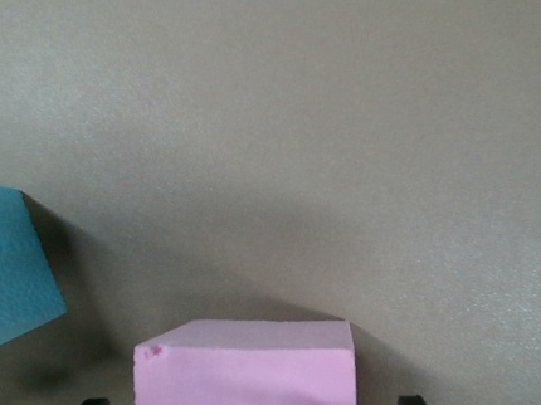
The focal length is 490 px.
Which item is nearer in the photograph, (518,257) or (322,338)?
(322,338)

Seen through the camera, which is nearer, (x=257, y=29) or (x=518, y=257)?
(x=518, y=257)

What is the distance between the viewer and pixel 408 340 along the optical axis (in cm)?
18.5

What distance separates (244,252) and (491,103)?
0.377 feet

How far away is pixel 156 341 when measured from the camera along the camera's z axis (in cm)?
14.9

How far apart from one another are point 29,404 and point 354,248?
0.497 ft

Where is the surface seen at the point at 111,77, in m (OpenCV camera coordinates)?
(-0.069, -0.054, 0.216)

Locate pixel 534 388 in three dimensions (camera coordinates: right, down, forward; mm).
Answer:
(100, 70, 176)

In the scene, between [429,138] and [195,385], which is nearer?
[195,385]

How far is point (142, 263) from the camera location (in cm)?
20.4

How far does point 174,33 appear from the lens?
214mm

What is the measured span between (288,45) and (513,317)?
141 millimetres

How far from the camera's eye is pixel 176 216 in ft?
0.671

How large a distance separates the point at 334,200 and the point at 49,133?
12.8cm

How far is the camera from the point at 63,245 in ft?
0.690

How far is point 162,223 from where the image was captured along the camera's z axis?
8.07 inches

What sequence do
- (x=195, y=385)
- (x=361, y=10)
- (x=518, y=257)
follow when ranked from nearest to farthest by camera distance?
1. (x=195, y=385)
2. (x=518, y=257)
3. (x=361, y=10)

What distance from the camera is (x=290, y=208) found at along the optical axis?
0.198 meters

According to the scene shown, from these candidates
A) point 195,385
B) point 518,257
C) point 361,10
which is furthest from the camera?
point 361,10

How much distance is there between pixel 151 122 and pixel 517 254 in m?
0.158

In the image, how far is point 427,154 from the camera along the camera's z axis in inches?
7.58

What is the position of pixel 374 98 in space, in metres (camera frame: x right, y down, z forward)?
(0.042, -0.042, 0.198)
